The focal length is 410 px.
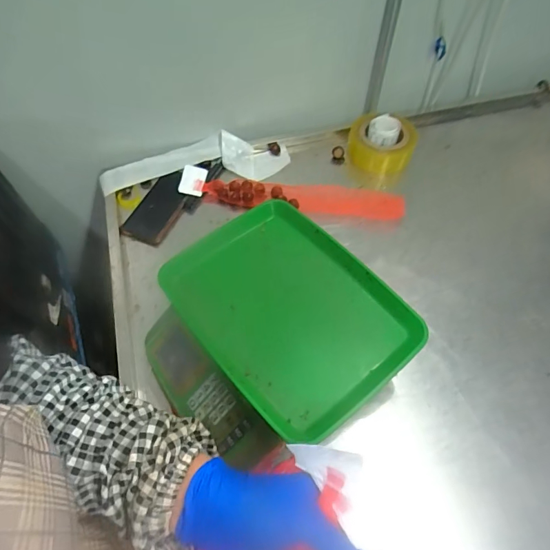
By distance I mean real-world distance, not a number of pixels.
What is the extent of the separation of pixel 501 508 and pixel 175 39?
0.738 m

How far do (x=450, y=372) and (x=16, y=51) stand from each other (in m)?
0.774

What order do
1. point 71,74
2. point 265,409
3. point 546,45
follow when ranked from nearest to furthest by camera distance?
1. point 265,409
2. point 71,74
3. point 546,45

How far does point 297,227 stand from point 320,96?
0.393 metres

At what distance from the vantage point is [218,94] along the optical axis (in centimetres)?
75.8

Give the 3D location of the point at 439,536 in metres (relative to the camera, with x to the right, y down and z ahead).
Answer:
(0.194, 0.308, 0.480)

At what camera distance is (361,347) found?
493 millimetres

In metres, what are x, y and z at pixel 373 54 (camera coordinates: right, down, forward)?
(0.189, -0.424, 0.791)

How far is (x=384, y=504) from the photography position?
500 millimetres

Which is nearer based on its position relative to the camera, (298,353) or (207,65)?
(298,353)

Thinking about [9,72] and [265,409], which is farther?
[9,72]

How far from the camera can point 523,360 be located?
23.18 inches

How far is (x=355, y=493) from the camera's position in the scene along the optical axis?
503 millimetres

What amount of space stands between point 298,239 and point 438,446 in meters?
0.330

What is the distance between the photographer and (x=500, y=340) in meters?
0.607

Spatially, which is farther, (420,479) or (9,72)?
(9,72)

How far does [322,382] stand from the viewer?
47.0cm

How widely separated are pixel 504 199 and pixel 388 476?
539mm

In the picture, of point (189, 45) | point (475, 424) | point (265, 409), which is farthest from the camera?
point (189, 45)

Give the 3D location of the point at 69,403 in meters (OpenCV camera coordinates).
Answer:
(-0.163, 0.102, 0.320)

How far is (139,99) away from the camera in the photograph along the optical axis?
729mm

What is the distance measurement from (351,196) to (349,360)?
1.208ft

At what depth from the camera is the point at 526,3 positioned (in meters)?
0.735
